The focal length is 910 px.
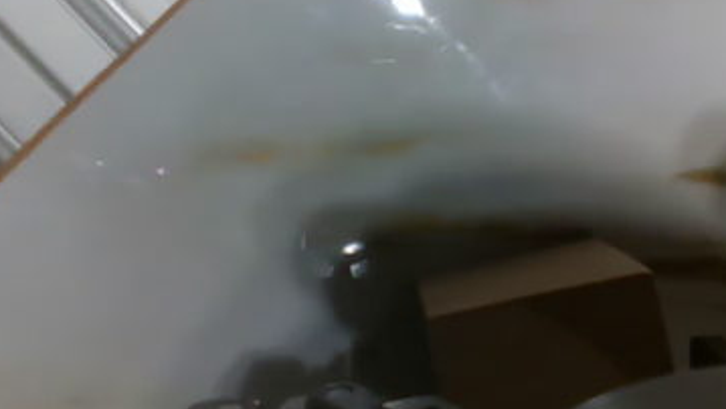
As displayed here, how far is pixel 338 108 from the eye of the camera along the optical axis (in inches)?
9.58

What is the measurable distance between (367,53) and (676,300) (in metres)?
0.107

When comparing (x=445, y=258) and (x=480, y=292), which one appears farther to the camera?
(x=445, y=258)

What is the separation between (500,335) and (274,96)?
9.4 centimetres

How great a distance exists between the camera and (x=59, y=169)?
0.806ft

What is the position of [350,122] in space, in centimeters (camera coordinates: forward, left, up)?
(24.4, 0.3, 2.2)

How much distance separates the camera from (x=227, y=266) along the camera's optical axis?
24.8 centimetres

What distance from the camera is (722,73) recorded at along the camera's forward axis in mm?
242

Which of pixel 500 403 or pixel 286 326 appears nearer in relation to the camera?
pixel 500 403

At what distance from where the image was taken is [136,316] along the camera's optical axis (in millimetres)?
250

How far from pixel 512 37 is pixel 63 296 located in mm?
139

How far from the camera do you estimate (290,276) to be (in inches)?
9.78

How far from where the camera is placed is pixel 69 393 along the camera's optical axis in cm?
25.2

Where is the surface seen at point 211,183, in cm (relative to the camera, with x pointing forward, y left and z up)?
(24.6, 4.1, 0.6)

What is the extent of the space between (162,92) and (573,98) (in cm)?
11.0

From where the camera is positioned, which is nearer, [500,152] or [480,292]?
[480,292]

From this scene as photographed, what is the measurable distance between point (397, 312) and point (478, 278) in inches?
1.66

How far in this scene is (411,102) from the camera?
243 millimetres

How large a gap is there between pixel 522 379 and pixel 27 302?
0.137m

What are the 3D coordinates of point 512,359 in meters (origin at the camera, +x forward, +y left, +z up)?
(0.188, -0.031, -0.031)

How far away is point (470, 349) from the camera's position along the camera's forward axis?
0.189 metres
